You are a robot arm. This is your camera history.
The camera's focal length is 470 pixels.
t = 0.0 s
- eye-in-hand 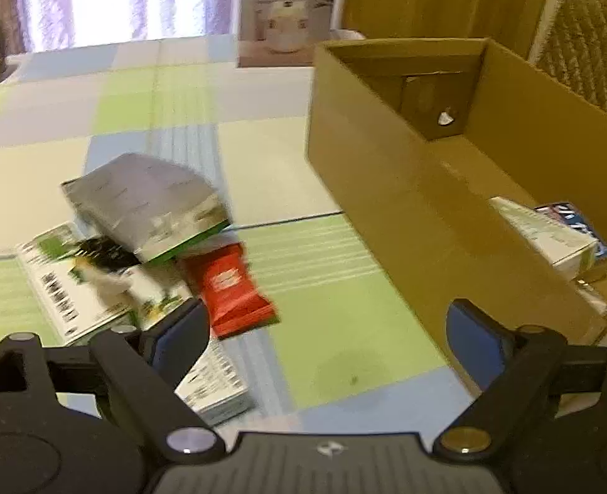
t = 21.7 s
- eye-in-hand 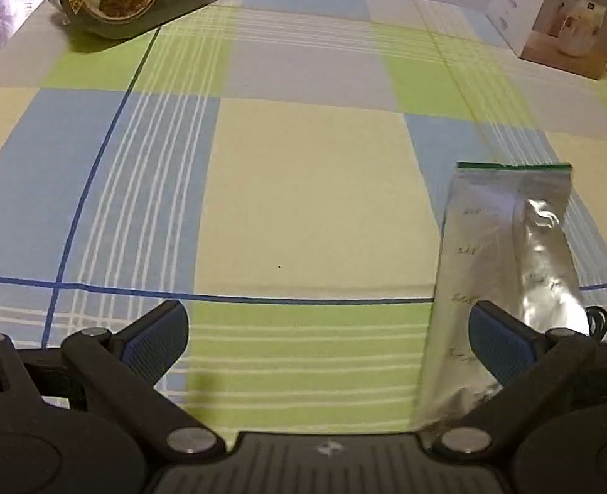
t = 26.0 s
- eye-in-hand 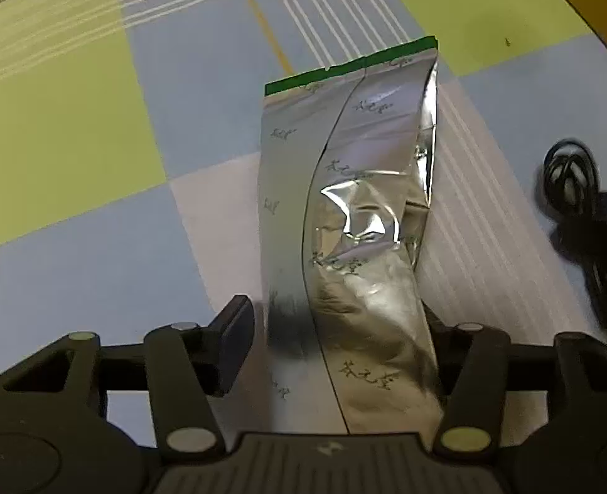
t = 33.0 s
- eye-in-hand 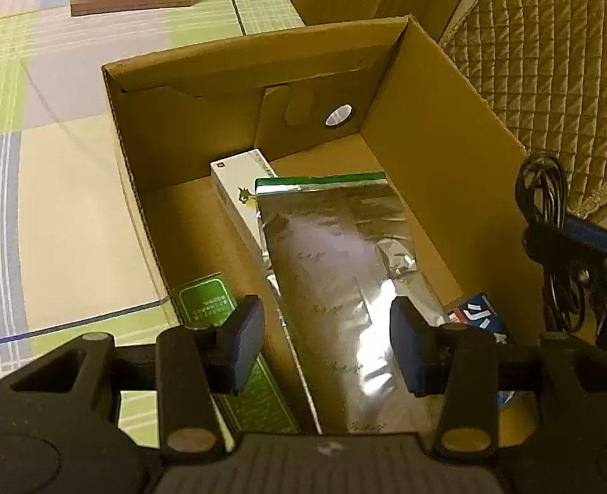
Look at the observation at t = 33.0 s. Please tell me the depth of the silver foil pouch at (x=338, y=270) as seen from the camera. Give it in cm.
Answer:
24
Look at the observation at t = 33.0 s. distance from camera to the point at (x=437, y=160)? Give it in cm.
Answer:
33
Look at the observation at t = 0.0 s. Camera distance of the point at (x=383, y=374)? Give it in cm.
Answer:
31
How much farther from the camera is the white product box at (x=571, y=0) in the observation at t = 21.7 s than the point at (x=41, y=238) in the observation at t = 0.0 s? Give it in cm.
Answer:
9
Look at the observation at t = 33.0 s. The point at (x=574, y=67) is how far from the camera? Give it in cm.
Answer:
57
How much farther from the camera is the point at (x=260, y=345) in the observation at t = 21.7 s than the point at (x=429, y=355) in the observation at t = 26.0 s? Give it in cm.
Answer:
12
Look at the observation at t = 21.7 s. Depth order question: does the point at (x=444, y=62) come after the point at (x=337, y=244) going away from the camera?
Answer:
yes
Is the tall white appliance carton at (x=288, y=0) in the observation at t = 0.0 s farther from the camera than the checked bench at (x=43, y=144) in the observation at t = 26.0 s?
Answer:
yes
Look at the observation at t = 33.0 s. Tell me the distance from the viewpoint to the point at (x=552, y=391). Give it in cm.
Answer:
7
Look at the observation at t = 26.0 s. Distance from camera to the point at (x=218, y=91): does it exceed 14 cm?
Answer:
yes
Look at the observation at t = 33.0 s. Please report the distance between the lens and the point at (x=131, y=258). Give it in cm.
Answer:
31
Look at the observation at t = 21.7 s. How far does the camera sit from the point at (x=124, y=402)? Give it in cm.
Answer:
7
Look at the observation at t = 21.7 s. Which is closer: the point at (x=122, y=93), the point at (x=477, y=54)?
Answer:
point at (x=122, y=93)
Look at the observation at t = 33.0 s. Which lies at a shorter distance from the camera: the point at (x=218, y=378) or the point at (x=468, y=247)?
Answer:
point at (x=218, y=378)
